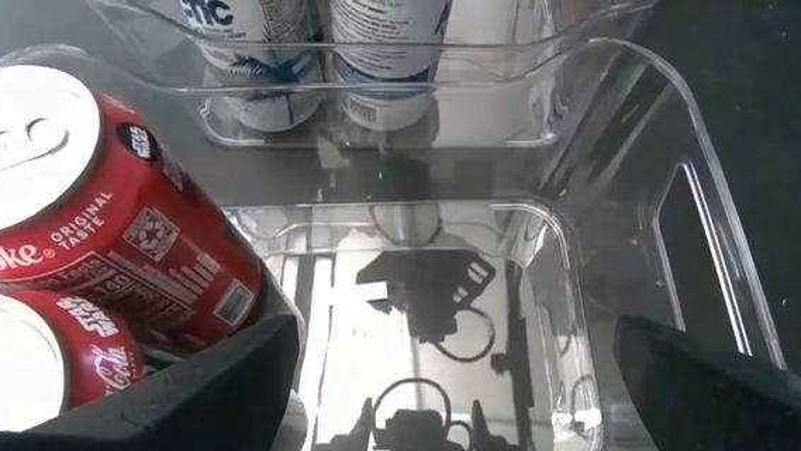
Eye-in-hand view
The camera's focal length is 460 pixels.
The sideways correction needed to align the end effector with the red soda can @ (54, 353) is 9.2 cm to the left.
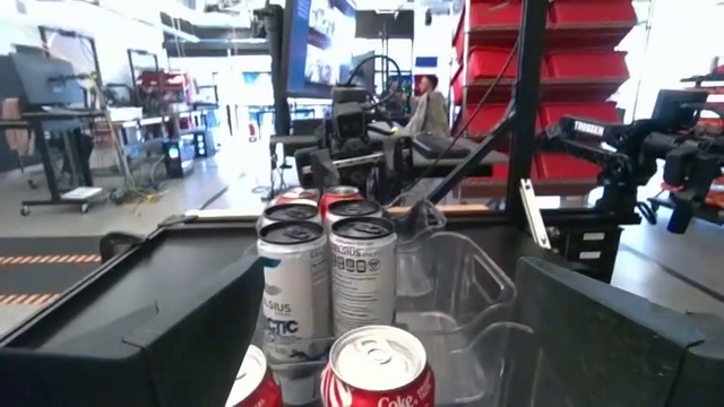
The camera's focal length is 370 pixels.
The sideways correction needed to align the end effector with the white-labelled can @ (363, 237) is 1.2 cm to the left.
